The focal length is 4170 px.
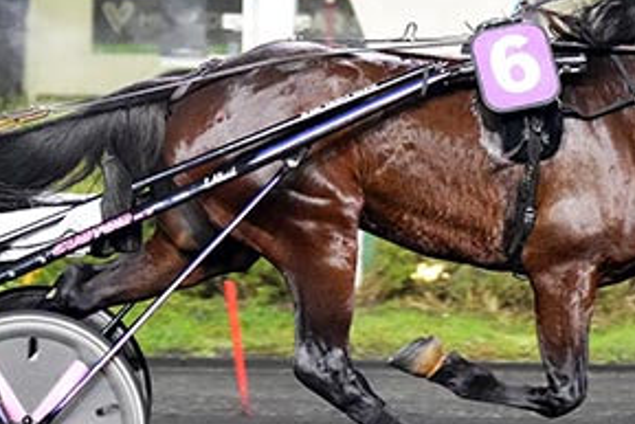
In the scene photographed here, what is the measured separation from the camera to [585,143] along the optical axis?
12.6 meters

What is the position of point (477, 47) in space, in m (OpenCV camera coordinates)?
(0.48, -0.49, 12.41)

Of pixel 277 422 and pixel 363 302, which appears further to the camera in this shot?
pixel 363 302

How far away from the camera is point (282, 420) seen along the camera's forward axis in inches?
609

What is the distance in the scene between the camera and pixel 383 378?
17.3m

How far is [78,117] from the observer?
42.5 ft

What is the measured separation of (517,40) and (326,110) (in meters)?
0.61

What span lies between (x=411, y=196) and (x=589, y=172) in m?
0.56

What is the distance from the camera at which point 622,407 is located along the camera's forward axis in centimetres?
1609

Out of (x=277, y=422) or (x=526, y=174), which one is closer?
(x=526, y=174)

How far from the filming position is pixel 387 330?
18.8 meters

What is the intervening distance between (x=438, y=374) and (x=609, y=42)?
129 cm

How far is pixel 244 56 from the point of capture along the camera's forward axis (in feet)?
42.8

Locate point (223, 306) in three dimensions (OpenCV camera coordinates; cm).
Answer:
(-44, 44, 1960)

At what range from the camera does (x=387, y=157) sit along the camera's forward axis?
41.5ft

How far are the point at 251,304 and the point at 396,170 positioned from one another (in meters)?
7.06

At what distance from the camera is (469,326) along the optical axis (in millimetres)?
19155

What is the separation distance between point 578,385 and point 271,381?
502 centimetres

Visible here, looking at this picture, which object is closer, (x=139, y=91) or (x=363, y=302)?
(x=139, y=91)

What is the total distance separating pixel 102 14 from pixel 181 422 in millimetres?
15547

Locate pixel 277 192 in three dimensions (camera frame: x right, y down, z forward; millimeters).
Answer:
(-120, -60, 12629)

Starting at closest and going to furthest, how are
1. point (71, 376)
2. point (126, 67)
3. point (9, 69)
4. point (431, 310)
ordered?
point (71, 376) < point (431, 310) < point (126, 67) < point (9, 69)

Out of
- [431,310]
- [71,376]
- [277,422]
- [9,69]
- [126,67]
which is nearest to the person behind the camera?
[71,376]
